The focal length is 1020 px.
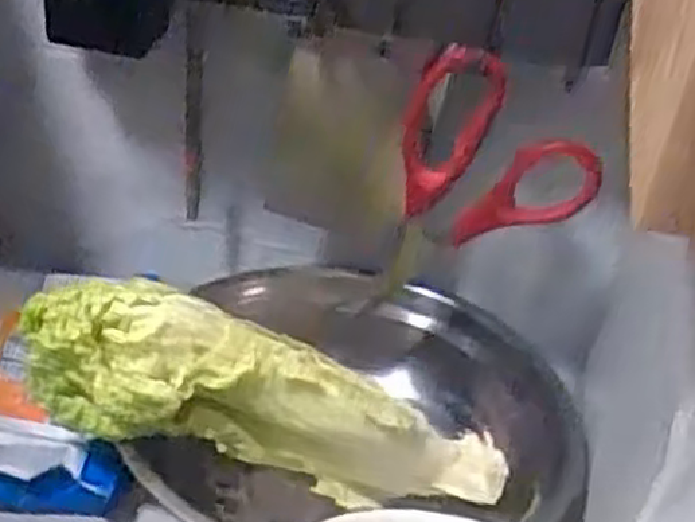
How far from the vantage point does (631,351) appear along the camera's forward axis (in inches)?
23.38

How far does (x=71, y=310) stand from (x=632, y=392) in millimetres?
323

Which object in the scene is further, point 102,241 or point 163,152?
point 102,241

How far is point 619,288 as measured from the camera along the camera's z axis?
58.5cm

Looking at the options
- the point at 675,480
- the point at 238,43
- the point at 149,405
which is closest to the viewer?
the point at 675,480

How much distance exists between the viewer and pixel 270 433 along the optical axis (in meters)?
0.479

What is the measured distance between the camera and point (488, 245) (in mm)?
611

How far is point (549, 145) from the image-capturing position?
496 millimetres

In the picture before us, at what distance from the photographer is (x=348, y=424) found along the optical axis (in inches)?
18.95

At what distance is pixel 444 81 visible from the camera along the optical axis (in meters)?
0.487

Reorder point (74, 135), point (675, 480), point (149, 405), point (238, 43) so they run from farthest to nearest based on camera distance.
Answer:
point (74, 135), point (238, 43), point (149, 405), point (675, 480)

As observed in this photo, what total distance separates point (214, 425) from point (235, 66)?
207 mm

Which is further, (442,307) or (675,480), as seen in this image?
(442,307)

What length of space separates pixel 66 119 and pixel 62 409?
0.698 feet

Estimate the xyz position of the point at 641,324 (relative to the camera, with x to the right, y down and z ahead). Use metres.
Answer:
(0.158, 0.035, 0.584)

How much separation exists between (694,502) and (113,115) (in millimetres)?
374

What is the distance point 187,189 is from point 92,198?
8.3 cm

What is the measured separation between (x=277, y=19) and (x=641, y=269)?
0.237 meters

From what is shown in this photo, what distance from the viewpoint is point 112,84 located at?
0.559m

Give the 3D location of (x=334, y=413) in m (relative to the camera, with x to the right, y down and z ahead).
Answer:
(-0.007, 0.071, 0.479)

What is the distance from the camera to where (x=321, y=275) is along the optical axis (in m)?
0.606

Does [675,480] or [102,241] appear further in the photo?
[102,241]

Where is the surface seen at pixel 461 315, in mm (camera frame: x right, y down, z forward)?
(62, 30, 583)
